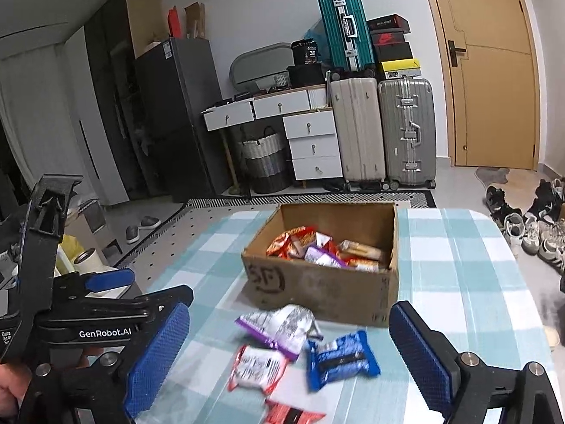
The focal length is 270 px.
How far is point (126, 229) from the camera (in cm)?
184.8
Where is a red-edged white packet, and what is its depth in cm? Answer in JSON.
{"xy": [258, 369], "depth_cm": 26.6}
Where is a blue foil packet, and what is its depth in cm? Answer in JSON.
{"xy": [342, 359], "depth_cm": 25.4}
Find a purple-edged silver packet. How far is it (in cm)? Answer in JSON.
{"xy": [277, 327], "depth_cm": 28.9}
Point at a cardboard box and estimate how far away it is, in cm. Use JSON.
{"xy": [320, 288], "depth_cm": 30.5}
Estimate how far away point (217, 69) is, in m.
1.98
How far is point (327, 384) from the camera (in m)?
0.26
